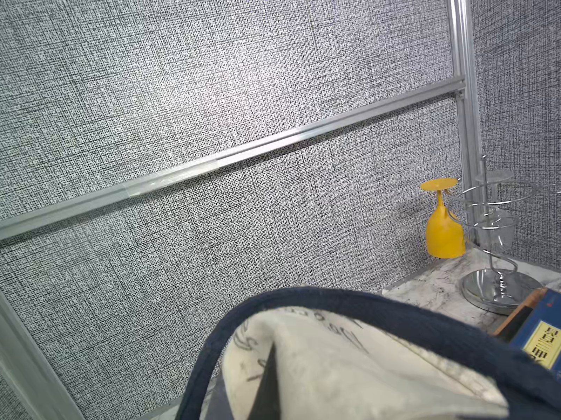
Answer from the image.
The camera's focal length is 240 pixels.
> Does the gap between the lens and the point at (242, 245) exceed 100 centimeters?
Nope.
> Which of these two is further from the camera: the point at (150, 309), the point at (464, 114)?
point at (464, 114)
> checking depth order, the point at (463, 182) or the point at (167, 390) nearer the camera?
point at (167, 390)
